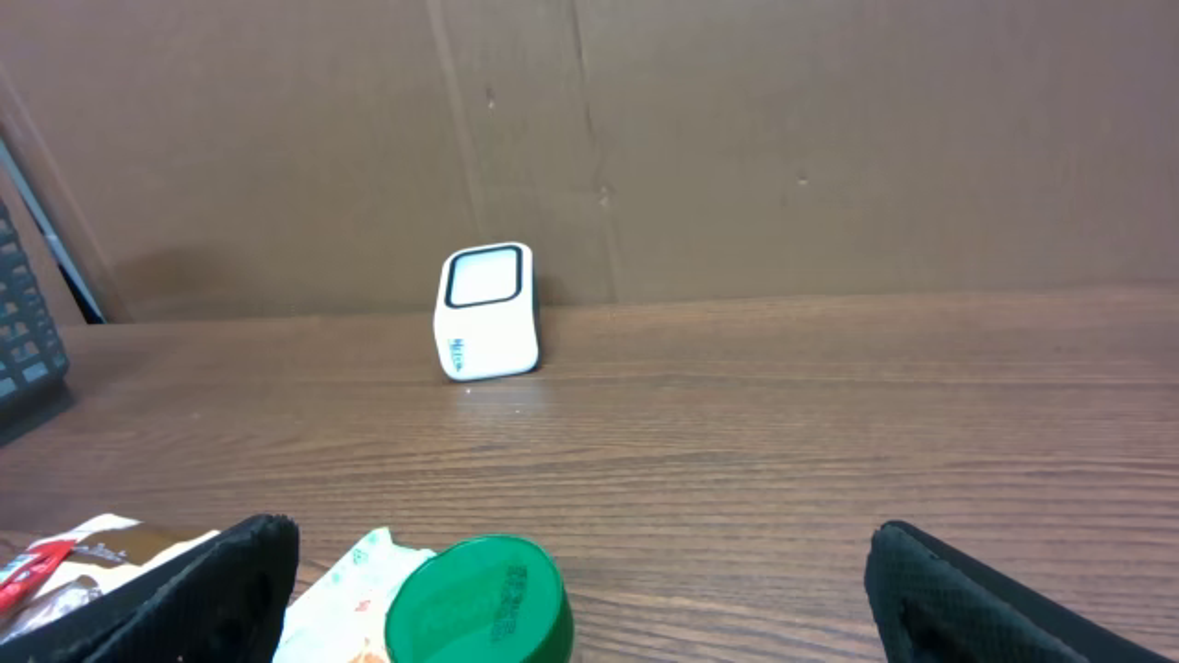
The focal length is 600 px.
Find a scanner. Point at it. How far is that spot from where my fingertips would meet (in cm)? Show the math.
Where the fingertips would meet: at (582, 548), depth ≈ 9.5 cm
Scanner: at (490, 312), depth ≈ 52.4 cm
Ahead = object depth - fingertip depth = 52.4 - 9.5 = 42.9 cm
Right of the fingertips ≈ -8.1 cm
Down from the fingertips ≈ -4.9 cm
Distance = √(ahead² + right² + down²) = √(42.9² + (-8.1)² + (-4.9)²) = 43.9 cm
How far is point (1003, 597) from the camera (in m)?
0.067
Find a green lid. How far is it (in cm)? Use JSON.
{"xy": [478, 603], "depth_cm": 21.5}
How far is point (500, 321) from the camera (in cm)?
52.0
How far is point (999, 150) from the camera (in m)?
0.496
